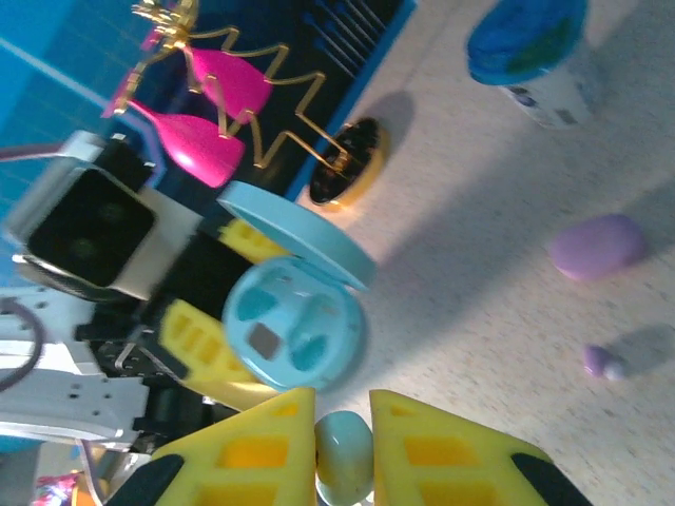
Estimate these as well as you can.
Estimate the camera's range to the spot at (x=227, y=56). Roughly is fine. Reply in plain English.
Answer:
The estimated depth of the spot at (x=227, y=56) from the camera is 60 centimetres.
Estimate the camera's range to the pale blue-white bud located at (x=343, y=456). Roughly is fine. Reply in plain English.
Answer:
The estimated depth of the pale blue-white bud located at (x=343, y=456) from the camera is 9 centimetres.
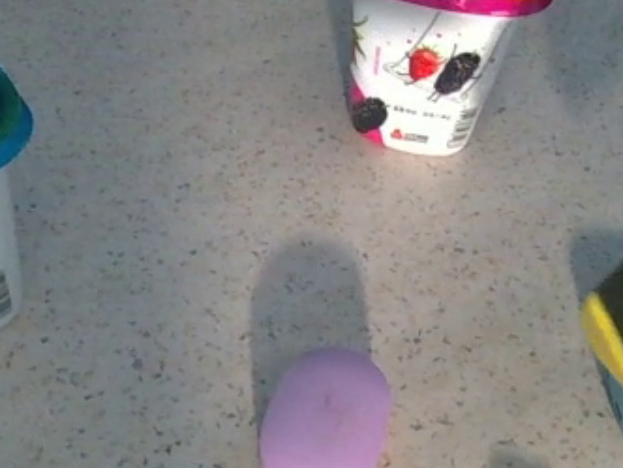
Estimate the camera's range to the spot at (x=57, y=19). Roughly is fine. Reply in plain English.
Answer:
The estimated depth of the spot at (x=57, y=19) from the camera is 45 centimetres.
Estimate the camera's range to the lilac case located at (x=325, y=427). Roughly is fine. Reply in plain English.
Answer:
The estimated depth of the lilac case located at (x=325, y=427) from the camera is 24 centimetres.
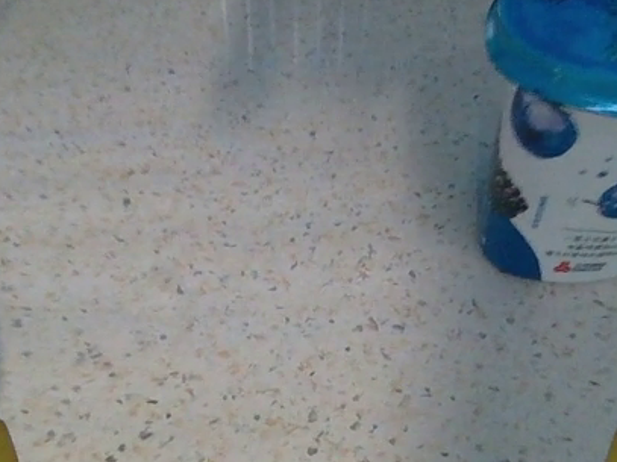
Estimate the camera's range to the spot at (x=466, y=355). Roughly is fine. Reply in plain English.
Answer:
The estimated depth of the spot at (x=466, y=355) from the camera is 21 centimetres.
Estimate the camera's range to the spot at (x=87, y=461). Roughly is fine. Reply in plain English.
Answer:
The estimated depth of the spot at (x=87, y=461) from the camera is 18 centimetres.
